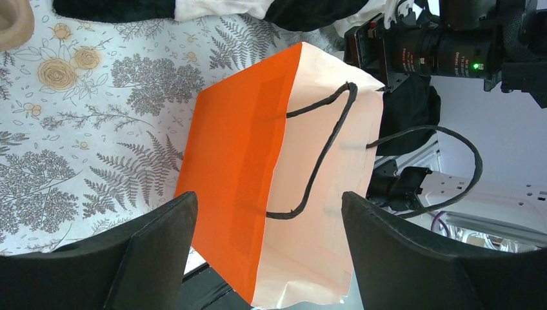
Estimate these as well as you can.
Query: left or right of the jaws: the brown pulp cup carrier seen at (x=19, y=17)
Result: left
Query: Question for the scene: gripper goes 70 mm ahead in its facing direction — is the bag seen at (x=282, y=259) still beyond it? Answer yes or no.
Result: No.
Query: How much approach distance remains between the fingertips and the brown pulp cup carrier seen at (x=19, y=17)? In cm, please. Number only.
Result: 20.7
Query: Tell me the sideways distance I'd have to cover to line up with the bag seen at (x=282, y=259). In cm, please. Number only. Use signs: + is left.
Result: -1.0
